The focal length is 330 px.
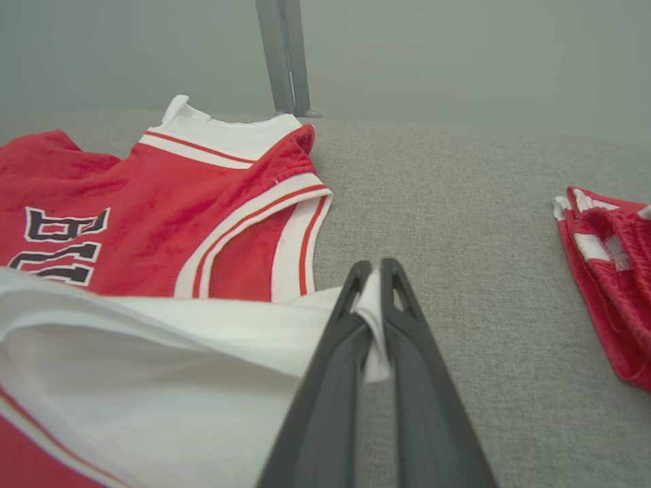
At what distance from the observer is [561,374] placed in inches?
5.66

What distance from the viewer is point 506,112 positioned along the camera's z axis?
0.604 metres

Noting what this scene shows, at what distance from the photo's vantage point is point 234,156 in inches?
10.64

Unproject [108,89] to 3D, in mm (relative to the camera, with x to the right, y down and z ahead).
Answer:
(-451, -324, 732)

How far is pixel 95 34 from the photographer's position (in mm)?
658

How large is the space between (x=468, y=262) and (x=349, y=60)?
1.789 ft

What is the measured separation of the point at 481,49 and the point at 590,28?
174 millimetres

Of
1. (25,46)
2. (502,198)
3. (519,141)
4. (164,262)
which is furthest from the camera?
(25,46)

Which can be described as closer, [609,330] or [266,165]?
[609,330]

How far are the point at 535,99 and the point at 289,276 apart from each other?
0.631 metres

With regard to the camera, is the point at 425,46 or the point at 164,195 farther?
the point at 425,46

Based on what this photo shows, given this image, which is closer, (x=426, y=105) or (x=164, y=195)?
(x=164, y=195)

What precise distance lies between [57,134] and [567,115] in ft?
2.446

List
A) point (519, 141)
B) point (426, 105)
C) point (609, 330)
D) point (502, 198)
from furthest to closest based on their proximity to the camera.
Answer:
point (426, 105) → point (519, 141) → point (502, 198) → point (609, 330)

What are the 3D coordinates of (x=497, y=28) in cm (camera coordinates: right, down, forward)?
(28.4, -35.9, 51.8)

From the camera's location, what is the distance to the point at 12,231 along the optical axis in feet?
0.738

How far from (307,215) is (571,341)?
169mm

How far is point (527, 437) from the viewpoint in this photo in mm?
128

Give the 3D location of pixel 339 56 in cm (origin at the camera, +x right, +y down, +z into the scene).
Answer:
(2.5, -34.5, 60.9)

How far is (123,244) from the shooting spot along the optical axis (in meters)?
0.208

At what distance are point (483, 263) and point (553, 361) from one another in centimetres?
6.5

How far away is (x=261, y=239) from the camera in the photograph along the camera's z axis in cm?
21.3

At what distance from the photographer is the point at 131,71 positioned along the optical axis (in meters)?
0.696
